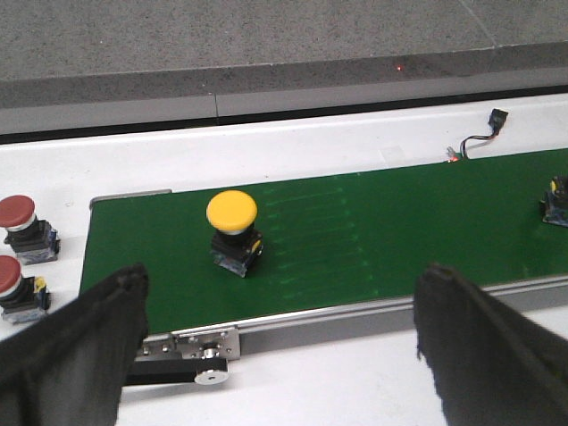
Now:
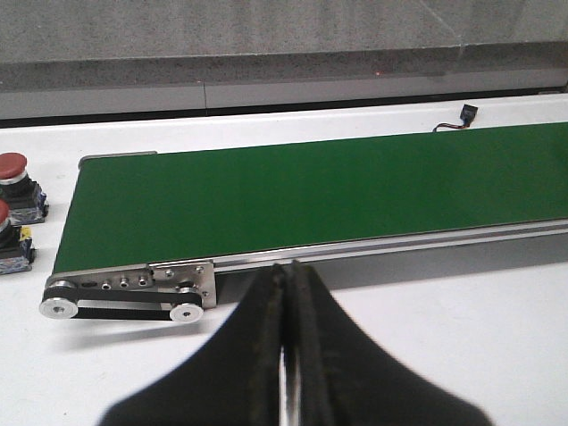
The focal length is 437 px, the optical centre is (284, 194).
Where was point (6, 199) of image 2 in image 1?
[16, 244]
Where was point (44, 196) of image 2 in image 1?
[54, 232]
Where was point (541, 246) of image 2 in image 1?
out of view
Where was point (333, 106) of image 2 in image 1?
[352, 111]
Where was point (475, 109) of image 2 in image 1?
[505, 114]
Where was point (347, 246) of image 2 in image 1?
[378, 306]
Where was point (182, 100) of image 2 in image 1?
[192, 110]
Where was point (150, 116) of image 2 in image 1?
[158, 127]
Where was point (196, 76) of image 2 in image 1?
[207, 88]
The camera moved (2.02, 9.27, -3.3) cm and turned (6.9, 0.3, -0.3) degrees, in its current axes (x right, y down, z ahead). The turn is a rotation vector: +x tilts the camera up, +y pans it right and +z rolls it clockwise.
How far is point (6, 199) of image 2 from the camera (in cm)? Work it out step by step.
Match in image 1: (16, 244)
Lens distortion: small
With the camera's turn undone = (16, 244) rotated by (-6.9, -0.3, 0.3) degrees = (7, 297)
Shift in y = 297 - 199 = 98 px
Pixels from centre = 297 - 194 = 103 px
Depth = (focal length × move down - pixels from centre × move ahead) / shift = (437 × 9.27 - 103 × (-3.3)) / 98 = (4050.99 - (-339.9)) / 98 = 4390.89 / 98 = 44.8 cm
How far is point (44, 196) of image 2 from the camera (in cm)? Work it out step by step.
Match in image 1: (54, 232)
Lens distortion: small
With the camera's turn undone = (54, 232) rotated by (-6.9, -0.3, 0.3) degrees = (47, 285)
Shift in y = 285 - 196 = 89 px
Pixels from centre = 285 - 194 = 91 px
Depth = (focal length × move down - pixels from centre × move ahead) / shift = (437 × 9.27 - 91 × (-3.3)) / 89 = (4050.99 - (-300.3)) / 89 = 4351.29 / 89 = 48.9 cm
